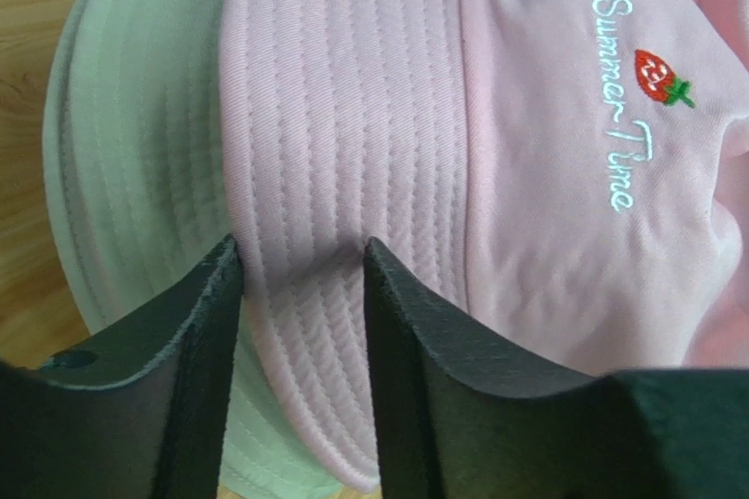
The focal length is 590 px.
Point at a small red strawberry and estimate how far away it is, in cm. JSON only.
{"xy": [661, 76], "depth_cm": 17.9}
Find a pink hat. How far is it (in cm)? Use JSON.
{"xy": [562, 117], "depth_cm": 16.5}
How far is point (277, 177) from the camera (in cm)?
13.8
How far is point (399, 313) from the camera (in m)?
0.10
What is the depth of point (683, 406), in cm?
3.2
